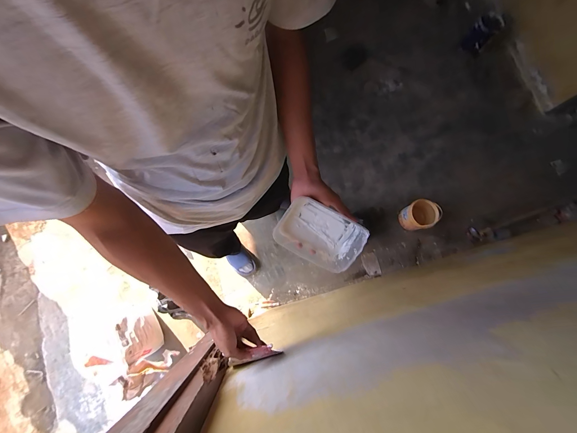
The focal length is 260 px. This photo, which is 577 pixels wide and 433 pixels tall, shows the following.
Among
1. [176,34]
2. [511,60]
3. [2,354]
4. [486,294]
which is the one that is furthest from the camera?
[511,60]

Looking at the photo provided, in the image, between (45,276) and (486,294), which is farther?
(45,276)

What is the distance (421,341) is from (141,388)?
120.6 centimetres

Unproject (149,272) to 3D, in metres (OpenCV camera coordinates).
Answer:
(-0.213, 0.086, 0.394)

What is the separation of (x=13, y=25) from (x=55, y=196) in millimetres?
154

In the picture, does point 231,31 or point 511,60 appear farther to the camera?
point 511,60

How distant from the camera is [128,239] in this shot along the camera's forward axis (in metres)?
0.37

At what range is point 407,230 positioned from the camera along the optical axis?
1473 mm

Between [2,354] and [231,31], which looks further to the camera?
[2,354]

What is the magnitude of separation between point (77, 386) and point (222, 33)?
1.68m

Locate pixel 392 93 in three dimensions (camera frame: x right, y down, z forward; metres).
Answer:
(0.645, -0.761, 1.595)

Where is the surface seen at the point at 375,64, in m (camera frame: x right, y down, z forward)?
(0.548, -0.962, 1.626)

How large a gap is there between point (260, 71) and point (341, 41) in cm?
159.3

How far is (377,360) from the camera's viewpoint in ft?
1.42

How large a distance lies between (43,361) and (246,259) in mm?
1061

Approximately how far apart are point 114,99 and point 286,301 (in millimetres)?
1258

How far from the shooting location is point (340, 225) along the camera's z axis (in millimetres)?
545

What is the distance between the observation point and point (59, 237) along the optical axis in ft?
4.38

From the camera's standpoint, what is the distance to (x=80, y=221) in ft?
1.11

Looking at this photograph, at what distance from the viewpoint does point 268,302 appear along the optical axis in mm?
1348

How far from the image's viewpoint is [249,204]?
530mm

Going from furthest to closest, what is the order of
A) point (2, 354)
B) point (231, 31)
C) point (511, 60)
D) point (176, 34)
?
point (511, 60) > point (2, 354) > point (231, 31) > point (176, 34)

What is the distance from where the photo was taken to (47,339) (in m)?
1.24
